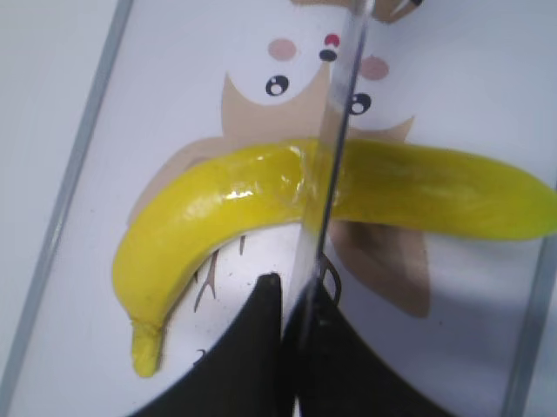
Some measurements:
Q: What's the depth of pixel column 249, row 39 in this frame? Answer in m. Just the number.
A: 0.188
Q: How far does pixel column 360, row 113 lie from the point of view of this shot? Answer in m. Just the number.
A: 0.179
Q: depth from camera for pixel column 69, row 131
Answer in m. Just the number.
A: 0.200
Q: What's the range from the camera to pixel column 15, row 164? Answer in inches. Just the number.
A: 8.1
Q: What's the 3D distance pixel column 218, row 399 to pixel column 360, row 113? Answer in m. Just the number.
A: 0.139
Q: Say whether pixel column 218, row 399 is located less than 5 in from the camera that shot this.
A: Yes
